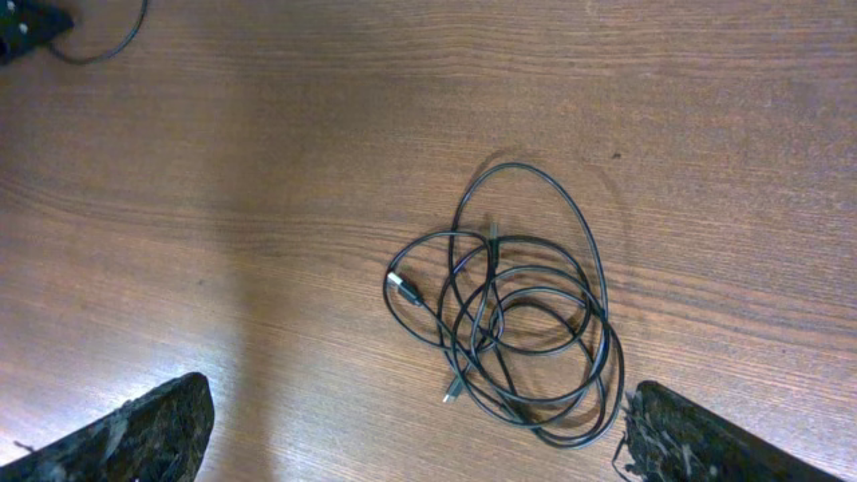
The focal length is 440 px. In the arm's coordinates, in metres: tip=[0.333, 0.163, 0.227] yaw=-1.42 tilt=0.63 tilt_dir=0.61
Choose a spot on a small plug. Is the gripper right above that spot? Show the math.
Small plug: at (409, 292)
Spot straight below the gripper: (525, 328)
Offset right in the picture: about -0.088 m
Offset up in the picture: about 0.026 m
Picture right, in the arm's axes = (cos(yaw), sin(yaw)) = (cos(-1.42), sin(-1.42)) = (0.150, -0.989)
Picture up, in the arm's axes = (-sin(yaw), cos(yaw)) = (0.989, 0.150)
Move = offset right * picture right + offset up * picture up = -0.088 * (0.150, -0.989) + 0.026 * (0.989, 0.150) = (0.013, 0.091) m
New position = tip + move = (0.333, 0.163) + (0.013, 0.091) = (0.346, 0.254) m
Distance to move = sqrt(0.013^2 + 0.091^2) = 0.092 m
Lined up (within 0.02 m)? 0.092 >= 0.02, so no
